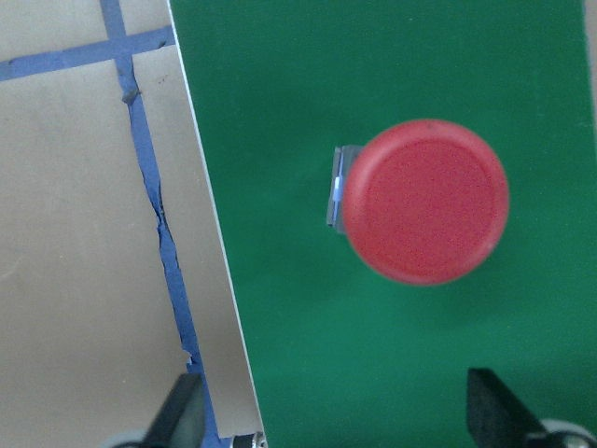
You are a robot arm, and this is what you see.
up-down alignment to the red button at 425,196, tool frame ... up: 7 cm
